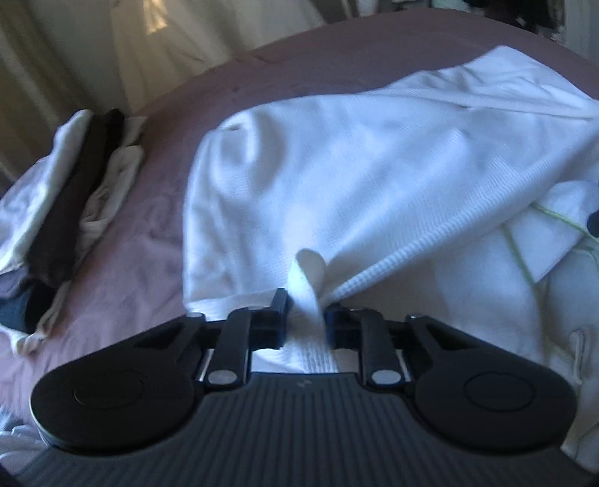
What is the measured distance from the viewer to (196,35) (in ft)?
2.415

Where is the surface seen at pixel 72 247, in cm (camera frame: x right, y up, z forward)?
(-31.8, -1.3, 29.5)

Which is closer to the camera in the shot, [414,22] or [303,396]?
[303,396]

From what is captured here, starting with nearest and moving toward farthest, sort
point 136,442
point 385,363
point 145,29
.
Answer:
point 136,442
point 385,363
point 145,29

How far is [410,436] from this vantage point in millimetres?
42

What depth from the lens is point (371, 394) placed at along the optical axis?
0.178 feet

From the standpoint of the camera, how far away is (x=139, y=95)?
90.2cm

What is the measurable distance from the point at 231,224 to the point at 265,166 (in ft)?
0.182

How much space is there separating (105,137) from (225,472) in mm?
550

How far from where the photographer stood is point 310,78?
36.0 cm

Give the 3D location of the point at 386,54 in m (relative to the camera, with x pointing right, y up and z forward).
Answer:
(0.130, 0.285, 0.364)

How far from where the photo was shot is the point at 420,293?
158 mm

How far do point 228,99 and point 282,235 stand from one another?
0.309m

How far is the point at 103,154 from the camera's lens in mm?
386

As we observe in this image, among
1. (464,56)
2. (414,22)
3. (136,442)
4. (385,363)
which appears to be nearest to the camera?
(136,442)

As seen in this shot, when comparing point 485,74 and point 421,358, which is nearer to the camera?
point 421,358

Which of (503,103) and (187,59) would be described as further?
(187,59)

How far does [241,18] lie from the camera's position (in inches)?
29.03

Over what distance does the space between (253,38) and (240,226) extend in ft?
3.003

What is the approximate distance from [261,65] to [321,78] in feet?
0.637

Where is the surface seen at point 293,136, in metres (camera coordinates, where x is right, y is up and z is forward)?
(-0.009, 0.086, 0.233)

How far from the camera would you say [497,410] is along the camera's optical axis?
0.043 meters

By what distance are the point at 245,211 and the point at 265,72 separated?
345mm
